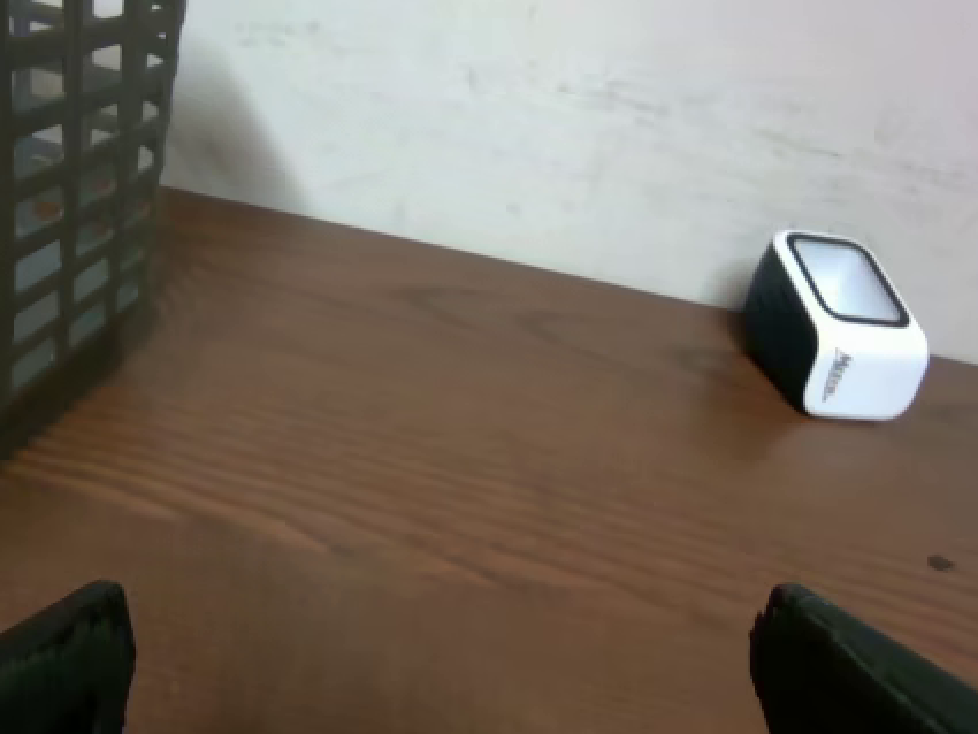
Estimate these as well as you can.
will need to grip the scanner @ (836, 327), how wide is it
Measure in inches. Close to 5.6 inches.
